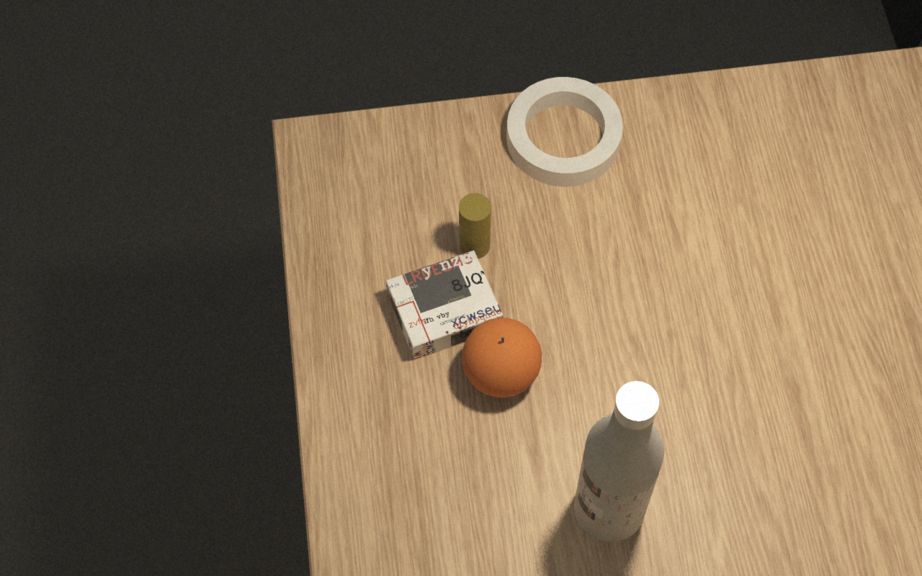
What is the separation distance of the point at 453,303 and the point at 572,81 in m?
0.268

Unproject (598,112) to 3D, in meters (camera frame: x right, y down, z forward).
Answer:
(0.133, -0.169, 1.371)

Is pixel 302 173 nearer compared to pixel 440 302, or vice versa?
pixel 440 302

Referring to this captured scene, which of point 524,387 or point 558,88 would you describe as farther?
point 558,88

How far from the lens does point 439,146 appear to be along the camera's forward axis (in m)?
1.375

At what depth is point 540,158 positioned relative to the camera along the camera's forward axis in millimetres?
1340

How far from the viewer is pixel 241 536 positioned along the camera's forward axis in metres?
2.059

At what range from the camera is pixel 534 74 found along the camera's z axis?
2.431 metres

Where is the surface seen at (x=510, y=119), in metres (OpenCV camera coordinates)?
(0.047, -0.160, 1.360)

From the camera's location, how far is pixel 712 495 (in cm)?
121.1

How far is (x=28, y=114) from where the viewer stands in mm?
2401

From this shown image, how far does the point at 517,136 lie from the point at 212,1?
1308 millimetres

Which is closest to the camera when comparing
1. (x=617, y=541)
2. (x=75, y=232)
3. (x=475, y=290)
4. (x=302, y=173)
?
(x=617, y=541)

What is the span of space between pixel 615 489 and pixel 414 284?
0.295 m

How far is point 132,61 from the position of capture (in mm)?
2449

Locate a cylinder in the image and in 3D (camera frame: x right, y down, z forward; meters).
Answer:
(475, 224), at (0.012, -0.056, 1.261)

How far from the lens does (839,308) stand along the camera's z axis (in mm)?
1292

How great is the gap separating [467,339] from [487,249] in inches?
4.57
